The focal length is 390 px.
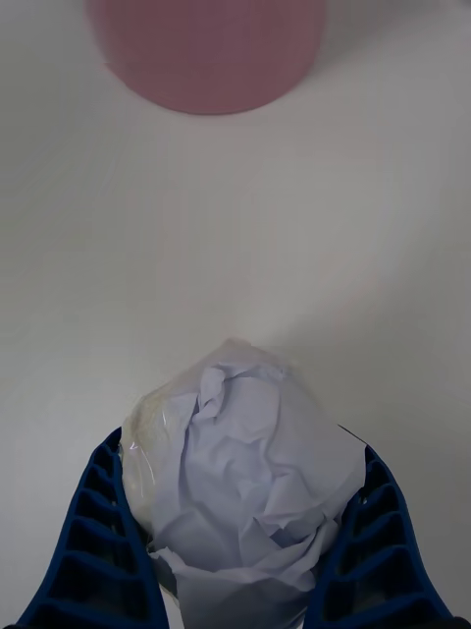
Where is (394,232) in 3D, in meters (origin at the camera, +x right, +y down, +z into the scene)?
(0.097, -0.050, 0.228)

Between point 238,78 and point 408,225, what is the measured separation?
129mm

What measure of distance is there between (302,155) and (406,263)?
9.1 centimetres

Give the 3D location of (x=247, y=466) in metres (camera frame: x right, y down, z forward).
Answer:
(0.004, 0.035, 0.091)

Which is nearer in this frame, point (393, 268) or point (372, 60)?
point (393, 268)

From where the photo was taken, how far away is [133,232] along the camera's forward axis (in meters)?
0.224

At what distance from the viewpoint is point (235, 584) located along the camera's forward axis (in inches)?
3.18

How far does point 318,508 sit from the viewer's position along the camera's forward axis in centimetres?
8.9

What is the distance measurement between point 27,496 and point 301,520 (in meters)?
0.164

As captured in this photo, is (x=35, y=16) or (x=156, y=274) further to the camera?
(x=35, y=16)

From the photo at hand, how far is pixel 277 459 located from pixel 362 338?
0.452 feet

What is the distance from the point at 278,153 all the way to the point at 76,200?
0.126 metres

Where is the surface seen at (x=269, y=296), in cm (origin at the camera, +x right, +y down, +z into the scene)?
(2.1, -1.2, 21.7)

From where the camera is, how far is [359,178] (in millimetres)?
235

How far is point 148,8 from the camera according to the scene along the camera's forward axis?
0.178 m

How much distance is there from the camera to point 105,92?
24.5 centimetres

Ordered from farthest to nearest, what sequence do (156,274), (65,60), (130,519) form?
(65,60)
(156,274)
(130,519)

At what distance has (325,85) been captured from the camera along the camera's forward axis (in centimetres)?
24.9

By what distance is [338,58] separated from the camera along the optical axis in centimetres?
25.4

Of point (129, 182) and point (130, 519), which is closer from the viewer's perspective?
point (130, 519)

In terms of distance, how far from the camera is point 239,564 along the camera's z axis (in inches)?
3.31

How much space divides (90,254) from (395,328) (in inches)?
7.00

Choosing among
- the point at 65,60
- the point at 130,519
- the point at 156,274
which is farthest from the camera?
the point at 65,60
